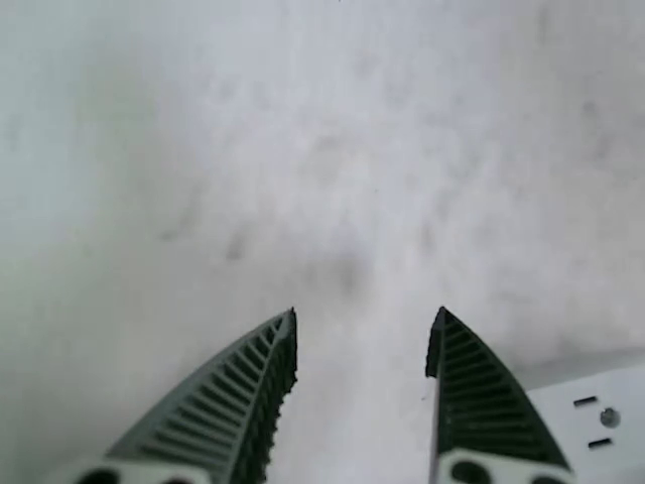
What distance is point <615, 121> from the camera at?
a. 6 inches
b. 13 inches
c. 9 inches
a
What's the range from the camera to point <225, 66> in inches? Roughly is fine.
6 inches.
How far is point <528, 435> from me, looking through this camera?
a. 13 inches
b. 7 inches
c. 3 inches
c
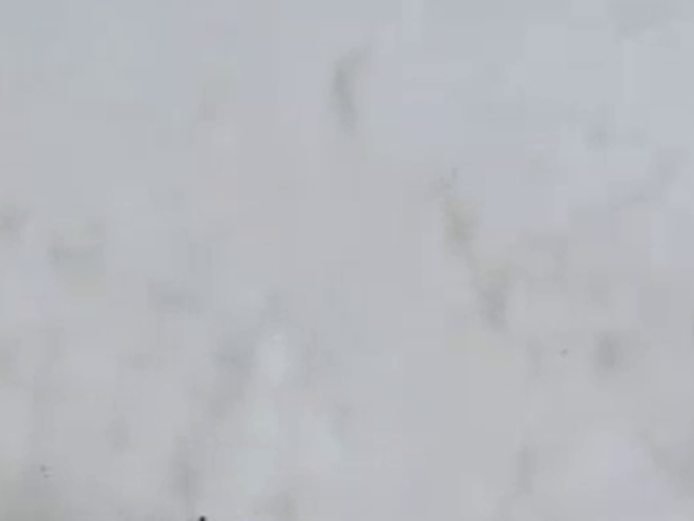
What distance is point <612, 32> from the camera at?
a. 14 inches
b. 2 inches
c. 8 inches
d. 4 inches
c
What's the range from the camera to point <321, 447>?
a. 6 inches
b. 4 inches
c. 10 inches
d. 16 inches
a
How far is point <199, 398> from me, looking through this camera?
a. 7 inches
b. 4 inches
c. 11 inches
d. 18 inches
a
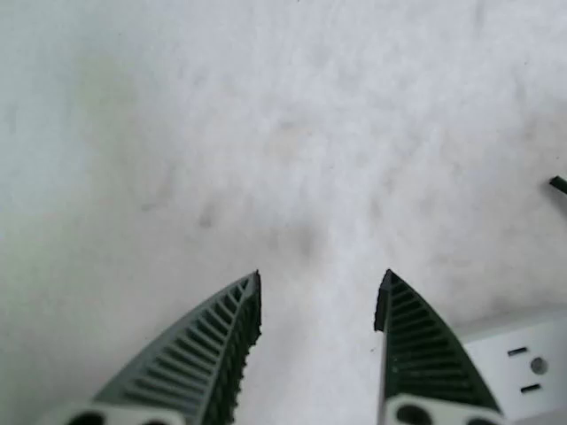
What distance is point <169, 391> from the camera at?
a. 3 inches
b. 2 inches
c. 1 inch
a
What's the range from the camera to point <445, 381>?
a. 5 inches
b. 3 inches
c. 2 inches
b
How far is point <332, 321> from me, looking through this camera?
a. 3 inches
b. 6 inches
b
